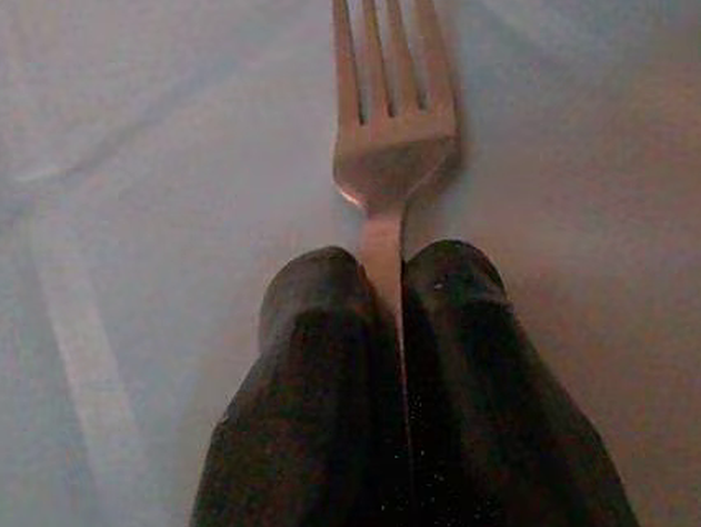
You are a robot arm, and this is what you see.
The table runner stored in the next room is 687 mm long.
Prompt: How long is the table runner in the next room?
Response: 687 mm

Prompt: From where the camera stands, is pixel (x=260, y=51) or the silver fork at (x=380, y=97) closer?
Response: the silver fork at (x=380, y=97)

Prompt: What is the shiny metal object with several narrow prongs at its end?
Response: It is a metal fork.

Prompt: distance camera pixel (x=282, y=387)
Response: 6.7cm

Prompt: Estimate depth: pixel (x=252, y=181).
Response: 12.8cm

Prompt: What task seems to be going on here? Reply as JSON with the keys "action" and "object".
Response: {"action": "gripping", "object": "fork"}

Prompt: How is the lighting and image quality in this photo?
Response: Dim and grainy, slightly blurry

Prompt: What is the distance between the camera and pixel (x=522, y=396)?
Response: 6.5cm

